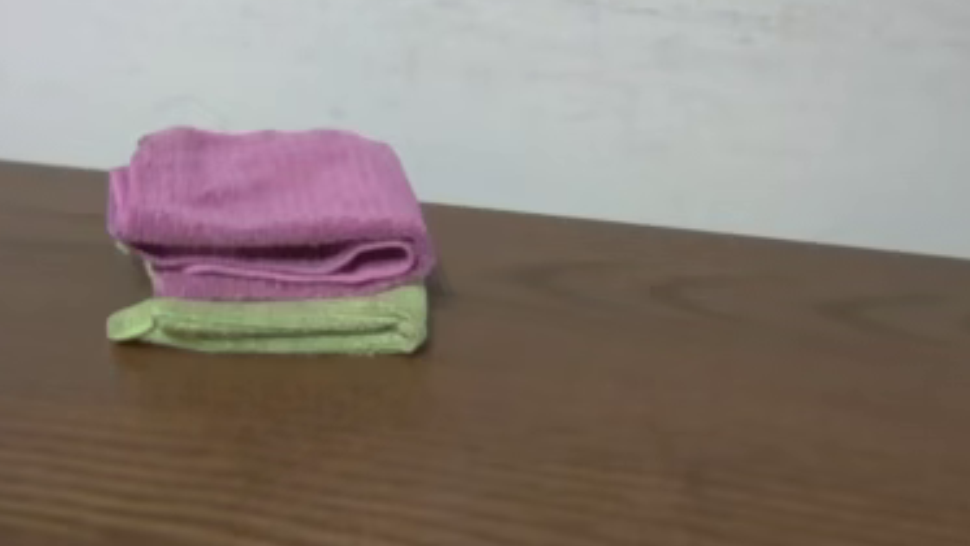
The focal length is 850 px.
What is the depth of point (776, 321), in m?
0.52
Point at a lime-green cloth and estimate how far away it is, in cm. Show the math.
Pixel: (362, 323)
Endpoints: (107, 336), (424, 317)
Span in pixels = √((424 - 107)² + (336 - 317)²) = 318 px
Real span ≈ 15.8 cm
Distance = focal length · real span / span in pixels = 850 · 15.8 / 318 = 42.2 cm
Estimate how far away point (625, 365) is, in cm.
46.3
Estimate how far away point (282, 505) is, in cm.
34.6
